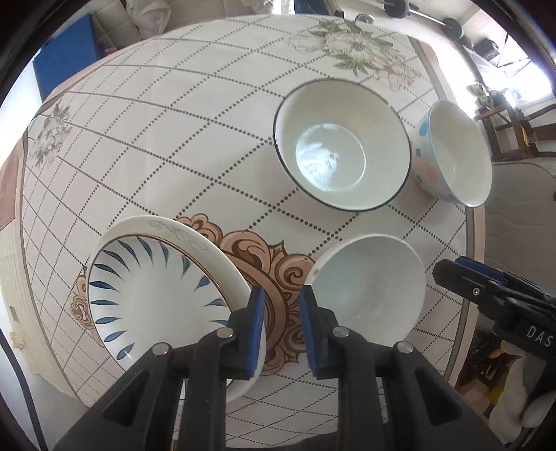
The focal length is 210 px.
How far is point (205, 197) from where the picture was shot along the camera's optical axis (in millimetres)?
198

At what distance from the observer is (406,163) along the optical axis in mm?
146

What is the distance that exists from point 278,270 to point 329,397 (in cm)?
19.6

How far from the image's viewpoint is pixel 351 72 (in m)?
0.193

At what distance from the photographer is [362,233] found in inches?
8.14

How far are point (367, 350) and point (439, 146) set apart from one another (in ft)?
0.912

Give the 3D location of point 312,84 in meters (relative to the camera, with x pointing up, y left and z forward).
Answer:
(0.121, -0.026, 0.137)

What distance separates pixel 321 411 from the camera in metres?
0.221

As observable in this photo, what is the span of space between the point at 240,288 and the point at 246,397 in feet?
0.592

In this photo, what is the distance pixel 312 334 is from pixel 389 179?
0.149m

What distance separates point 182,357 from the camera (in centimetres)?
6.5

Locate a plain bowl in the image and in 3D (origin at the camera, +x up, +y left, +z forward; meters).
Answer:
(372, 287), at (-0.048, -0.086, 0.181)

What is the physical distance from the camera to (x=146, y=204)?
0.640 feet

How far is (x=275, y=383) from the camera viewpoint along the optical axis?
21.4 cm

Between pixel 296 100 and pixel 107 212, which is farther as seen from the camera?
pixel 107 212

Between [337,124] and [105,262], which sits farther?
[337,124]

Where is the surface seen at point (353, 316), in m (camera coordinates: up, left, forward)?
(-0.078, -0.072, 0.187)
